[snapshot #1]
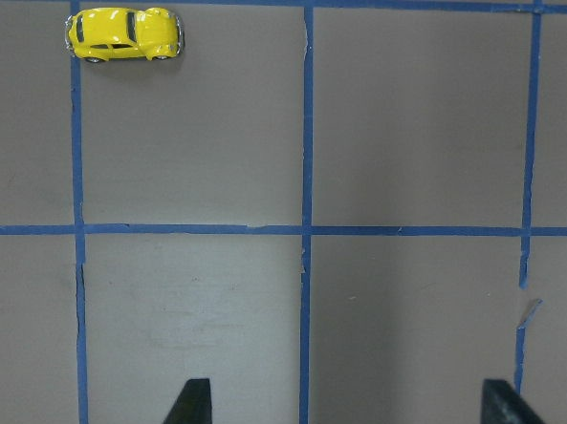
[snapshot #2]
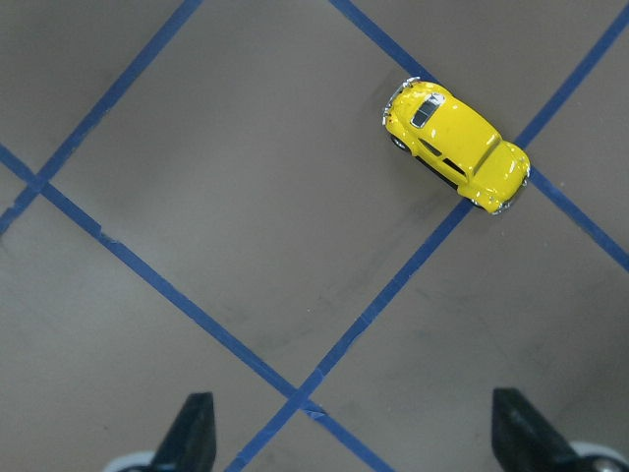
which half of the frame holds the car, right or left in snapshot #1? Left.
